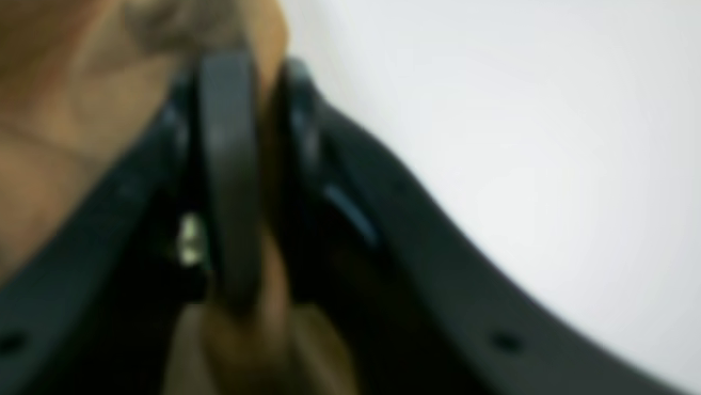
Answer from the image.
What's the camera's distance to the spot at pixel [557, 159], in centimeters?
17 centimeters.

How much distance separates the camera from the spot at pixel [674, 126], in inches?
Roughly 7 inches.

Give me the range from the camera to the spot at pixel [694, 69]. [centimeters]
Maybe 18 centimeters.

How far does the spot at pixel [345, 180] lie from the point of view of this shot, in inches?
The camera is 3 inches from the spot at pixel [345, 180].

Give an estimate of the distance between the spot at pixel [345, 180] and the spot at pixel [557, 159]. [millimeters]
Around 101 millimeters.

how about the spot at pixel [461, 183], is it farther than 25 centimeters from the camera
Nope.

